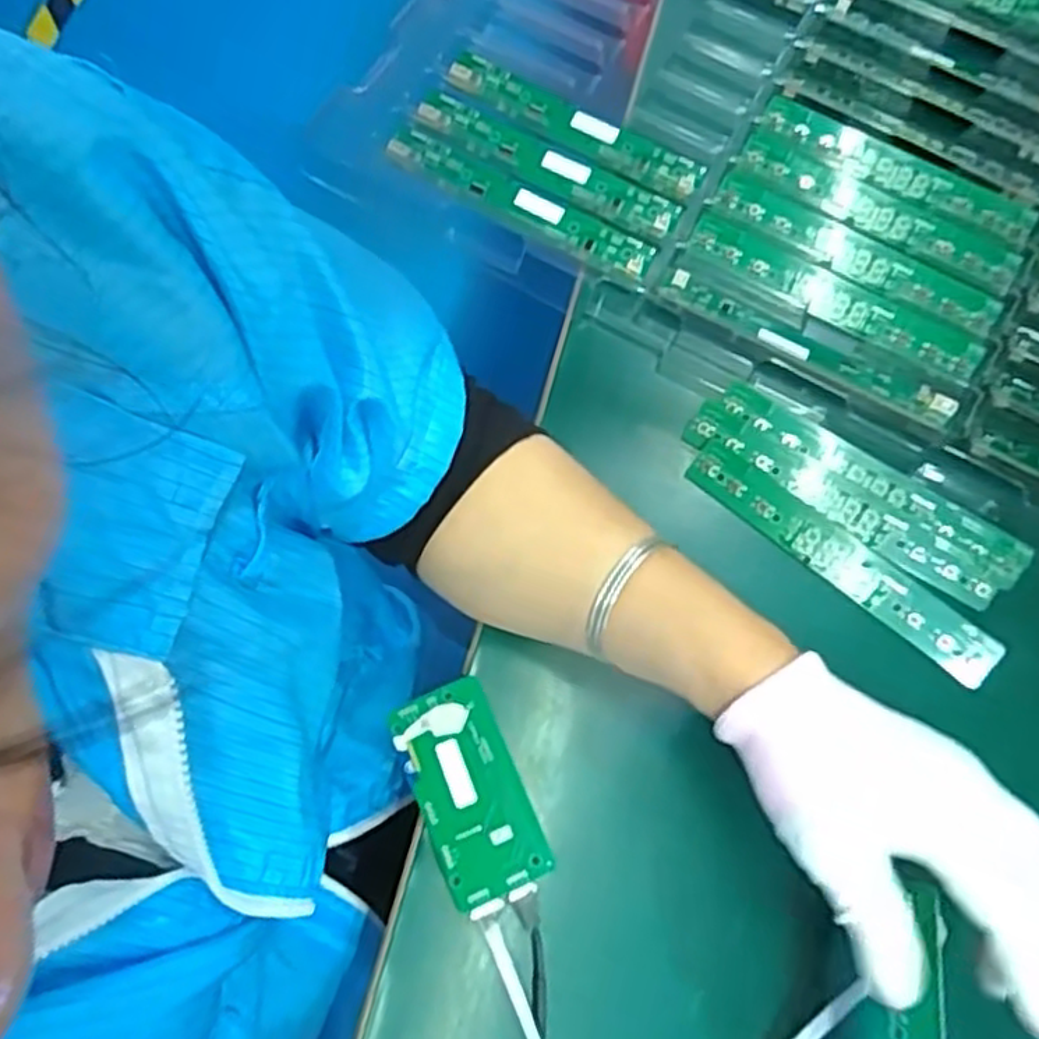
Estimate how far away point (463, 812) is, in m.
0.402
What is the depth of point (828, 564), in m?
0.454
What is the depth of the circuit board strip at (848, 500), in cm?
46.9
